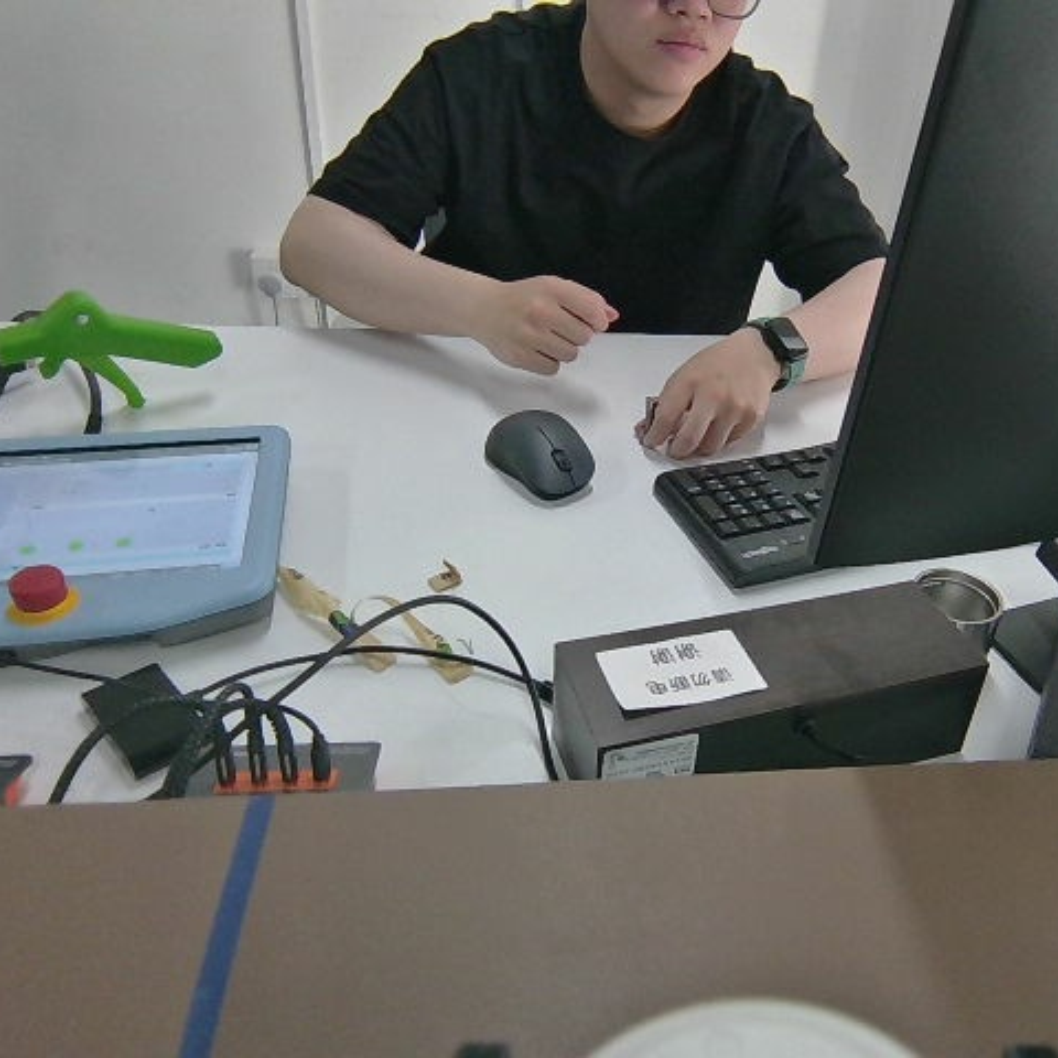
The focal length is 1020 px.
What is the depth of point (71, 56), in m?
1.89
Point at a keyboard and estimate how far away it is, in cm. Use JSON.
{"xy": [743, 508], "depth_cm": 76.5}
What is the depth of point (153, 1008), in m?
0.33
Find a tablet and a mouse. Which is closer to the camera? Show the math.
Tablet: pixel (106, 538), depth ~ 65.0 cm
Mouse: pixel (534, 446), depth ~ 79.3 cm
Comparison: 65.0 < 79.3
Closer to the camera: tablet
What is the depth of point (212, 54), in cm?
192.4
